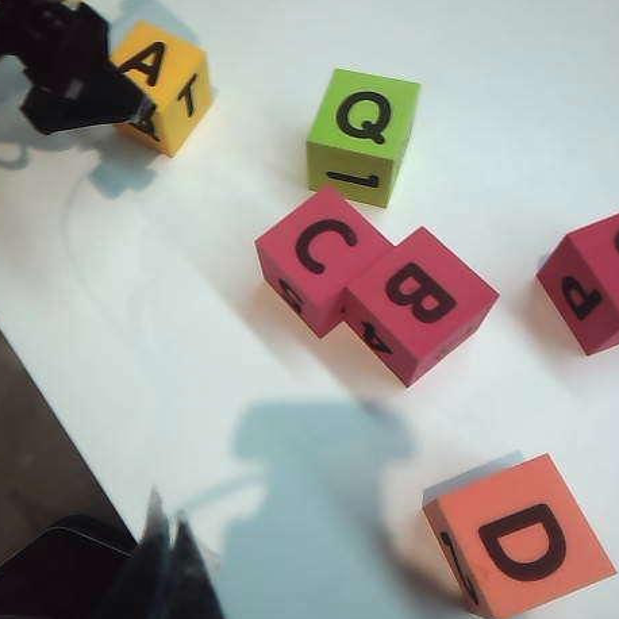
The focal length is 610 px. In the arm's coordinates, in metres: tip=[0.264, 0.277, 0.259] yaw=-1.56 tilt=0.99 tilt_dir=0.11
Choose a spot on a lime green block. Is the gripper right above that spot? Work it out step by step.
Lime green block: at (362, 125)
Spot straight below the gripper: (281, 572)
Error right in the picture ≈ 0.052 m
Error up in the picture ≈ 0.224 m
Picture right, in the arm's axes = (cos(yaw), sin(yaw)) = (cos(-1.56), sin(-1.56)) = (0.011, -1.000)
Picture up, in the arm's axes = (-sin(yaw), cos(yaw)) = (1.000, 0.011)
Move = error right × picture right + error up × picture up = 0.052 × (0.011, -1.000) + 0.224 × (1.000, 0.011) = (0.225, -0.050) m
New position = tip + move = (0.264, 0.277) + (0.225, -0.050) = (0.489, 0.227) m
Distance to move = √(0.225² + (-0.050)²) = 0.230 m
Lined up (within 0.02 m)? 0.230 ≥ 0.02, so no
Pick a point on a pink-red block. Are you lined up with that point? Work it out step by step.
Pink-red block: at (596, 276)
Spot straight below the gripper: (281, 572)
Error right in the picture ≈ 0.152 m
Error up in the picture ≈ 0.127 m
Picture right, in the arm's axes = (cos(yaw), sin(yaw)) = (cos(-1.56), sin(-1.56)) = (0.011, -1.000)
Picture up, in the arm's axes = (-sin(yaw), cos(yaw)) = (1.000, 0.011)
Move = error right × picture right + error up × picture up = 0.152 × (0.011, -1.000) + 0.127 × (1.000, 0.011) = (0.129, -0.151) m
New position = tip + move = (0.264, 0.277) + (0.129, -0.151) = (0.393, 0.126) m
Distance to move = √(0.129² + (-0.151)²) = 0.199 m
Lined up (within 0.02 m)? 0.199 ≥ 0.02, so no
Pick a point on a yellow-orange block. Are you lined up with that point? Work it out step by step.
Yellow-orange block: at (168, 66)
Spot straight below the gripper: (281, 572)
Error right in the picture ≈ -0.060 m
Error up in the picture ≈ 0.280 m
Picture right, in the arm's axes = (cos(yaw), sin(yaw)) = (cos(-1.56), sin(-1.56)) = (0.011, -1.000)
Picture up, in the arm's axes = (-sin(yaw), cos(yaw)) = (1.000, 0.011)
Move = error right × picture right + error up × picture up = -0.060 × (0.011, -1.000) + 0.280 × (1.000, 0.011) = (0.279, 0.063) m
New position = tip + move = (0.264, 0.277) + (0.279, 0.063) = (0.543, 0.340) m
Distance to move = √(0.279² + 0.063²) = 0.286 m
Lined up (within 0.02 m)? 0.286 ≥ 0.02, so no
